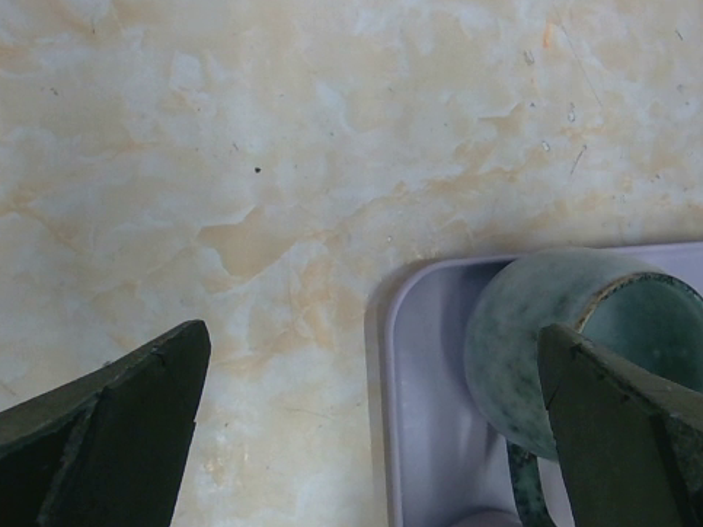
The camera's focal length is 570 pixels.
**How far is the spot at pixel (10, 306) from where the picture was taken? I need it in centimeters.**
23.4cm

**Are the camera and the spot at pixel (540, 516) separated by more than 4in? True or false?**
True

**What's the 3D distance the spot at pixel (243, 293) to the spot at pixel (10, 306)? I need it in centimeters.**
9.4cm

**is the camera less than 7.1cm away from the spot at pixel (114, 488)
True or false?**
False

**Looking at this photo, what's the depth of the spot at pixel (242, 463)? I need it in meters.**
0.262m

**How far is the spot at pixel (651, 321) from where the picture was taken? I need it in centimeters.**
25.2cm

